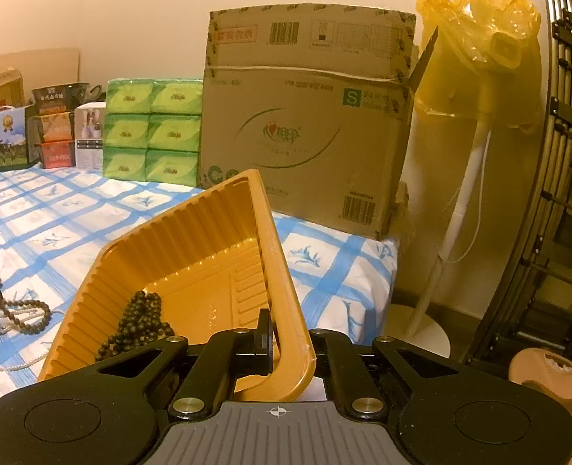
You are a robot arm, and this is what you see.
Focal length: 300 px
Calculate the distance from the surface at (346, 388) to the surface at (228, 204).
27.0 centimeters.
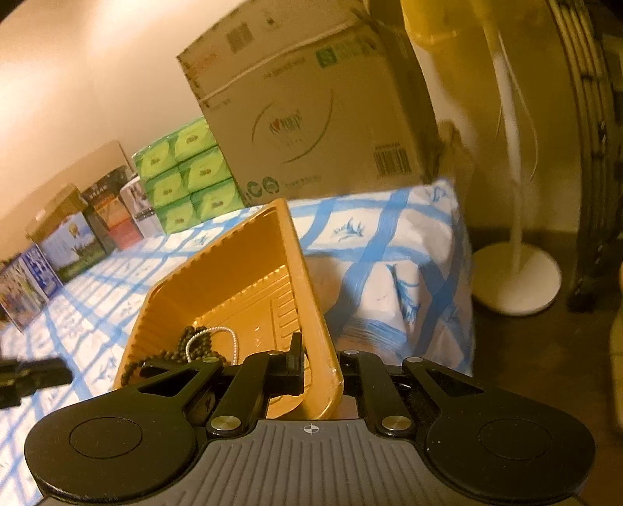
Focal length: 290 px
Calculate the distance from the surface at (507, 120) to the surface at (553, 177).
33.3 centimeters.
